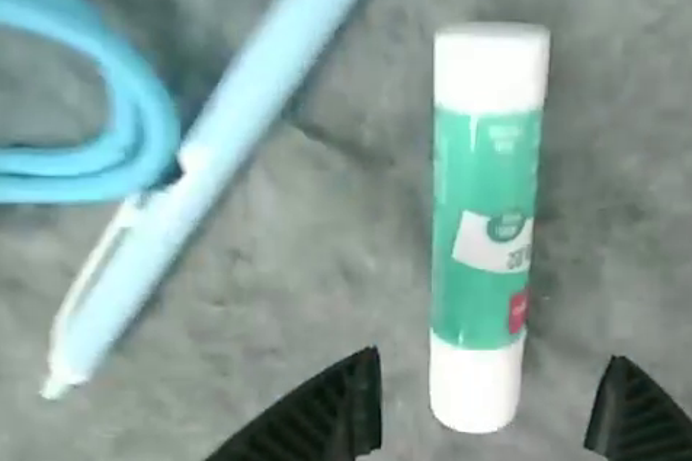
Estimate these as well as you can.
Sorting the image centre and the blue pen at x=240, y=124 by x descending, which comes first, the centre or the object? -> the centre
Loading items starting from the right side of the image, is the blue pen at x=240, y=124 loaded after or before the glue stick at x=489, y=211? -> after
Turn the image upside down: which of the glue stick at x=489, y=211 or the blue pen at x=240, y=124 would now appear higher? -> the glue stick
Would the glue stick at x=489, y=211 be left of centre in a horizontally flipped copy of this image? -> yes
